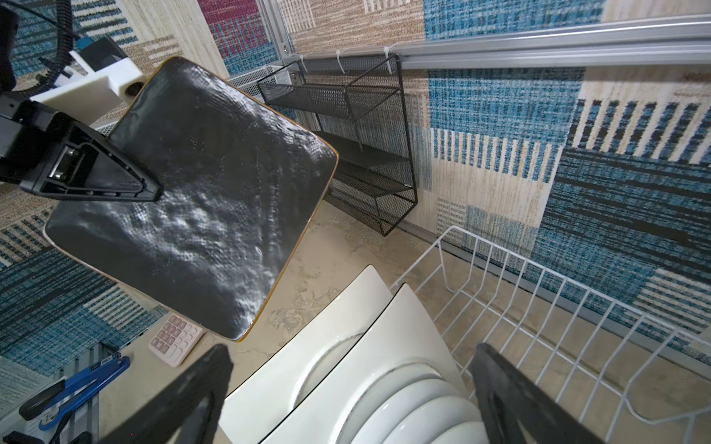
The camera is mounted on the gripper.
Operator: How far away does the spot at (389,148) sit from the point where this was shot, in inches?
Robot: ~23.8 in
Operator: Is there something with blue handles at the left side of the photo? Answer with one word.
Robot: Yes
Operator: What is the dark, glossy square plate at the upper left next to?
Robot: It is next to a black gripper that appears to be holding it by its edge.
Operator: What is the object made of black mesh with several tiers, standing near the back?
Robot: It is a black metal mesh shelf rack.
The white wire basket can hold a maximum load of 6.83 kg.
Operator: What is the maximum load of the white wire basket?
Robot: 6.83 kg
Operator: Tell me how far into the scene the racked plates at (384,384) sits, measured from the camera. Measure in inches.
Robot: ~9.4 in
